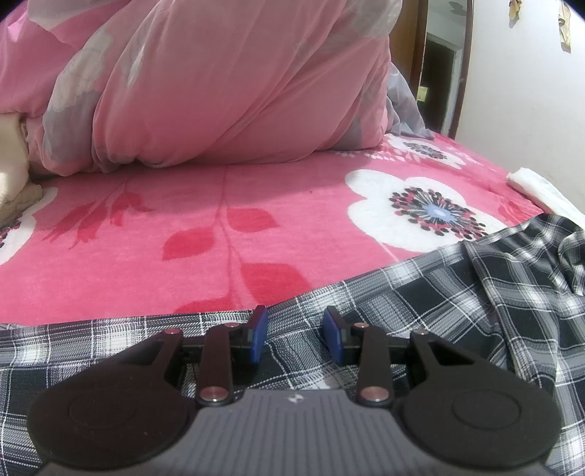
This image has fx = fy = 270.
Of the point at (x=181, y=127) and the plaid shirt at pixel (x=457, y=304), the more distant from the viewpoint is the point at (x=181, y=127).
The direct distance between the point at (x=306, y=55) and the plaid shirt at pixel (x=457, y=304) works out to 27.1 cm.
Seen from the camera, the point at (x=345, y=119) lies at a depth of 37.6 cm.
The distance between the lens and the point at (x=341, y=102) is 32.5 cm.
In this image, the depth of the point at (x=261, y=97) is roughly 25.9 cm.
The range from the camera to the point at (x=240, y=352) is 9.4 cm.
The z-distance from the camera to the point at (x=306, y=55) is 23.5 cm.
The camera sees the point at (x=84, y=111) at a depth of 19.6 cm.
